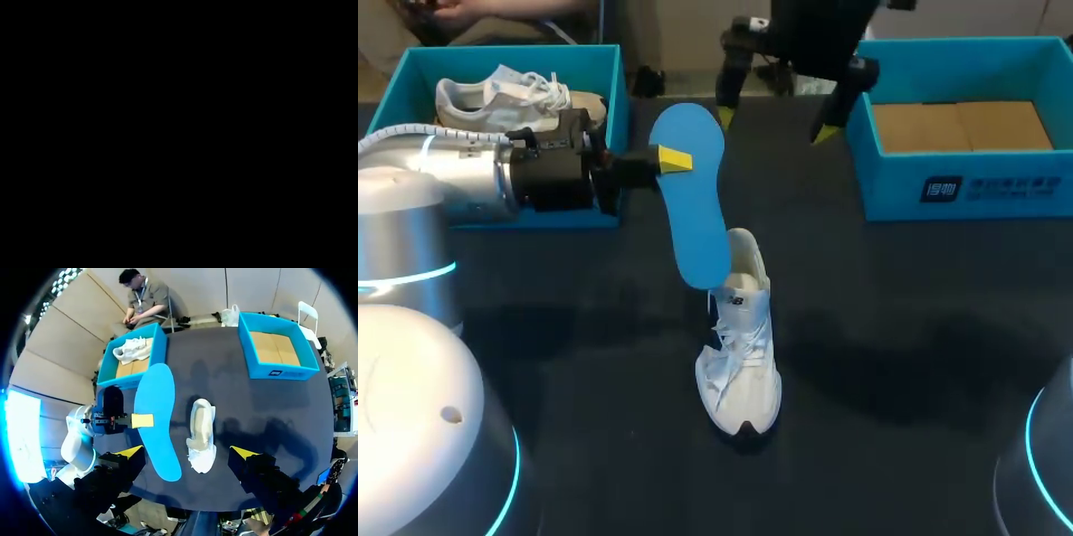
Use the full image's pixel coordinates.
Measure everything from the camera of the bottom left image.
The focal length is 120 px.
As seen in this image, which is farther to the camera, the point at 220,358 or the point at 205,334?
the point at 205,334

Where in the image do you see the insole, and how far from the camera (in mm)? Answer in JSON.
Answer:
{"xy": [157, 419], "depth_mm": 206}

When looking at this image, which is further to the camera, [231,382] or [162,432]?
[231,382]

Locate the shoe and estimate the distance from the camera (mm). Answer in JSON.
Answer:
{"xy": [201, 436], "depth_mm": 382}

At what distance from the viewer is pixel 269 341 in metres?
0.457

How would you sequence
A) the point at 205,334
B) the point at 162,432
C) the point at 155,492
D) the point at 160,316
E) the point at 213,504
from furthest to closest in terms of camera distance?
the point at 160,316, the point at 205,334, the point at 155,492, the point at 213,504, the point at 162,432

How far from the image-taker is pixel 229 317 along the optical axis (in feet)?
4.059

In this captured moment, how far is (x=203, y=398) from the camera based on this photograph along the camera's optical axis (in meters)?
0.503

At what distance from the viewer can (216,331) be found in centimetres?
54.5

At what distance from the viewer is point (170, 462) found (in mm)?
213

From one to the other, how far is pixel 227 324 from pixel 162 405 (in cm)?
173.5

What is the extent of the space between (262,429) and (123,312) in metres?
3.024

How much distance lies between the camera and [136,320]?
90.7 cm

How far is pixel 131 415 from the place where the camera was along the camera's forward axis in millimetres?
197

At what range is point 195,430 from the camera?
1.294ft

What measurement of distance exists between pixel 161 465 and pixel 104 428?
0.149 metres

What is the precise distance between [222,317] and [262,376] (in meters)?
1.468

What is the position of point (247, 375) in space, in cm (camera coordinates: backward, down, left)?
(-47.2, -13.2, -27.0)

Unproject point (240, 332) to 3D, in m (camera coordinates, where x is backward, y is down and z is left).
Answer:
(-0.470, -0.365, -0.269)
